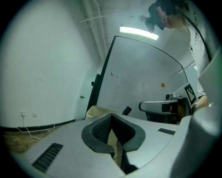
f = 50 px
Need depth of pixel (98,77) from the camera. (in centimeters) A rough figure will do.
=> Around 28 cm
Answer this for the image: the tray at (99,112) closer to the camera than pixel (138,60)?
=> Yes
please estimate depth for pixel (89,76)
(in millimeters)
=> Around 2098 mm
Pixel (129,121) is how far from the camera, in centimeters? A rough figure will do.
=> Around 8 cm
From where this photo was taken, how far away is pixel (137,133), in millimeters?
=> Around 47 mm
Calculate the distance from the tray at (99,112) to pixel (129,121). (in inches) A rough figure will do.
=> Around 6 in
